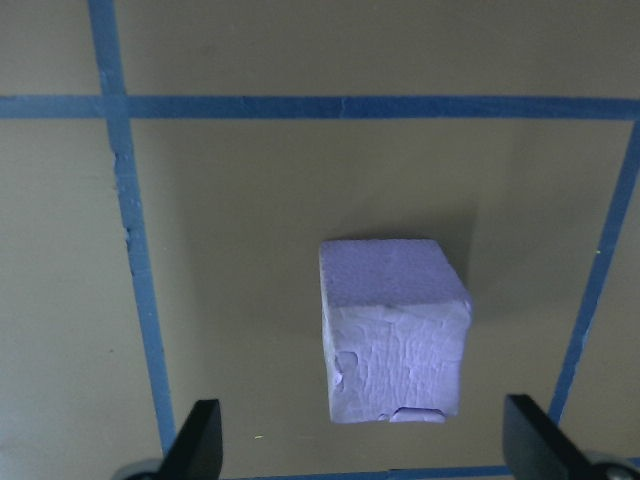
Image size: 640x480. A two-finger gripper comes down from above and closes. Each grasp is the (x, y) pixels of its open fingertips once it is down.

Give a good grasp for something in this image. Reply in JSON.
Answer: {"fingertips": [[297, 345], [477, 297]]}

